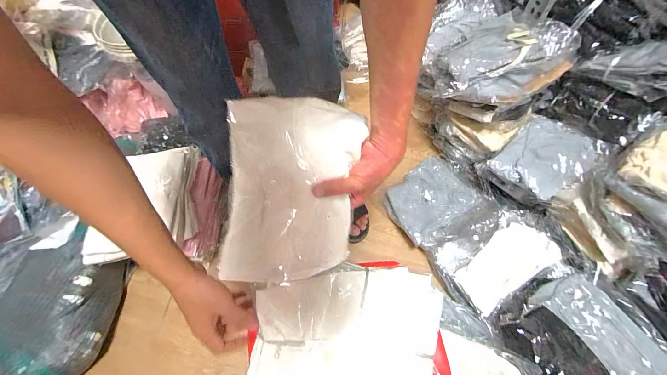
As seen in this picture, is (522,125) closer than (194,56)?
No

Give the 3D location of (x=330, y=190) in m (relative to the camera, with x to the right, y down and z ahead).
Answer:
(-0.005, 0.004, 0.396)

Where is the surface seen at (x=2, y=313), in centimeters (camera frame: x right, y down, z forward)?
(-76.0, 29.0, 65.7)

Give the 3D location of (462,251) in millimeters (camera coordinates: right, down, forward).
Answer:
(329, 163, 726)

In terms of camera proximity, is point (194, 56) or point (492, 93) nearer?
point (194, 56)

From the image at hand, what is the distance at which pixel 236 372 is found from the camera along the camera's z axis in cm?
68.9

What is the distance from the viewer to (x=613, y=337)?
1.763 feet

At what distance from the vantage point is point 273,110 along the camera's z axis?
0.402m

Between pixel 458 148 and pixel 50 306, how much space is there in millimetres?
1115

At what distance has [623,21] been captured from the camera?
2.049 feet

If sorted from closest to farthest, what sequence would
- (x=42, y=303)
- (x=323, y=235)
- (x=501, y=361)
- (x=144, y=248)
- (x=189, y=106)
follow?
(x=144, y=248) < (x=323, y=235) < (x=189, y=106) < (x=501, y=361) < (x=42, y=303)

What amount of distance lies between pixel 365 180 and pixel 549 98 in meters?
0.743

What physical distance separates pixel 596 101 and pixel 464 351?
67.8cm

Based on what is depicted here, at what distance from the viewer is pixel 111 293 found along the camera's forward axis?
2.445 feet

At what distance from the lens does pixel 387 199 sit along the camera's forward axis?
2.836ft

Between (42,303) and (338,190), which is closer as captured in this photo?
(338,190)

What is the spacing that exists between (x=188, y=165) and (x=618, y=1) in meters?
1.066

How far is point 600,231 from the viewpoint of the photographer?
2.061 ft

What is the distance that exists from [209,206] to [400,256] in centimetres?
55.0

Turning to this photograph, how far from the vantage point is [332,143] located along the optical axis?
0.410 meters

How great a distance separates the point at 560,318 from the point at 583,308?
4.6 centimetres

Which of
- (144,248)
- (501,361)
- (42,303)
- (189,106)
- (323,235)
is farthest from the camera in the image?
(42,303)

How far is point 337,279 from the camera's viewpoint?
458 millimetres
